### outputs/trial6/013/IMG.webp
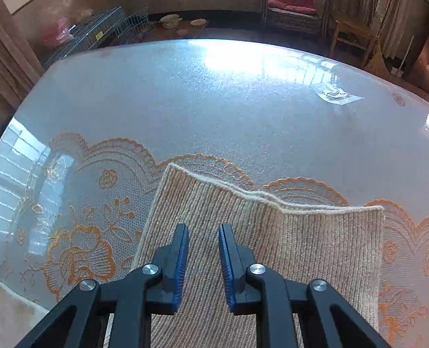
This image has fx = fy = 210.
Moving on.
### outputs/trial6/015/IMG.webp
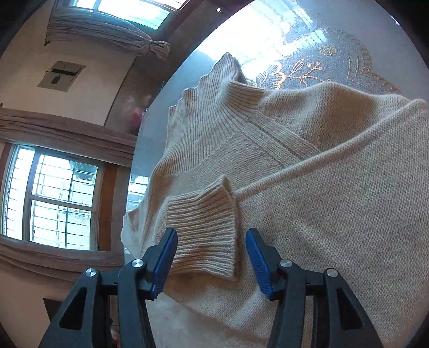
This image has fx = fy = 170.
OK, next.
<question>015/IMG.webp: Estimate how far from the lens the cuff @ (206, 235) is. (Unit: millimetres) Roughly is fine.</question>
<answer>152</answer>
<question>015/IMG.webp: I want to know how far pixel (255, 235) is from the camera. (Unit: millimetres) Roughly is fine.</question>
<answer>102</answer>
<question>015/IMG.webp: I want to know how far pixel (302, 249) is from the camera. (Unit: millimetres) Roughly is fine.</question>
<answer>94</answer>
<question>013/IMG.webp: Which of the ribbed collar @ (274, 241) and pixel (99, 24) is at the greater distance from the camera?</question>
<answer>pixel (99, 24)</answer>
